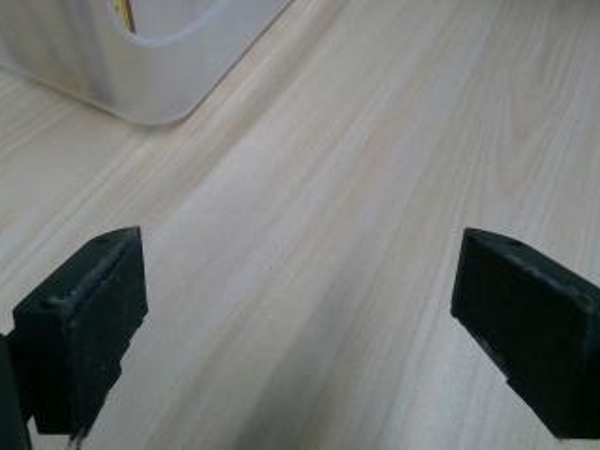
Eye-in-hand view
1. How far from the camera would you say point (398, 186) is?
~19.1 cm
2. Compare the depth of point (357, 398) and point (582, 267); which is closer to the camera?
point (357, 398)
3. Camera-to-point (214, 302) range?
~14.6 cm
4. Quick one: depth of point (372, 250)?
~17.0 cm
5. depth from camera for point (420, 96)
~22.9 cm
6. What distance is point (460, 201) from the camera at?
~19.2 cm
7. Could you tell me how far apart point (372, 250) and point (398, 186) really are?
~3.8 cm
